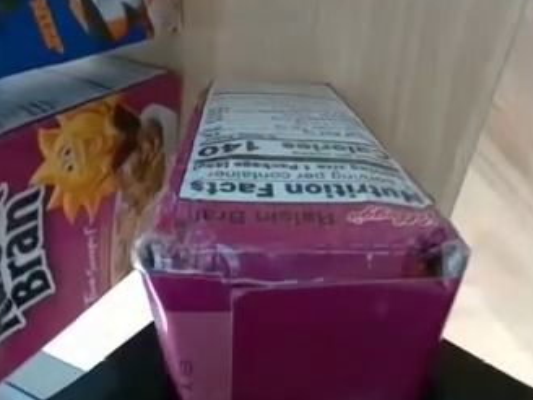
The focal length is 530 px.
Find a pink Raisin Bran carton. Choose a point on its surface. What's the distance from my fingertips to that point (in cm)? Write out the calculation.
Where the fingertips would meet: at (284, 320), depth ~ 11.0 cm
Pink Raisin Bran carton: at (303, 254), depth ~ 6.0 cm
Forward = object depth - fingertip depth = 6.0 - 11.0 = -5.0 cm
Right of the fingertips ~ -0.2 cm
Down from the fingertips ~ -1.6 cm
Straight-line distance = sqrt(forward**2 + right**2 + down**2) = sqrt((-5.0)**2 + (-0.2)**2 + (-1.6)**2) = 5.3 cm
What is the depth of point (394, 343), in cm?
6.4
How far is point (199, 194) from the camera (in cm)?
7.4
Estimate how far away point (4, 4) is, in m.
0.11
